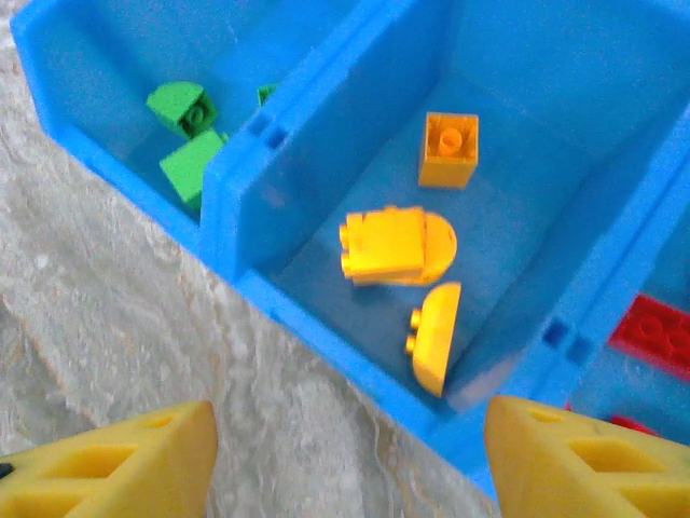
- depth excess of pixel column 116, row 218 over pixel column 174, row 179: 6.1 cm
- pixel column 98, row 189 camera range: 31.4 cm
- direct distance pixel column 174, row 179–pixel column 98, row 189: 10.9 cm
- pixel column 311, row 77 observed depth: 19.6 cm
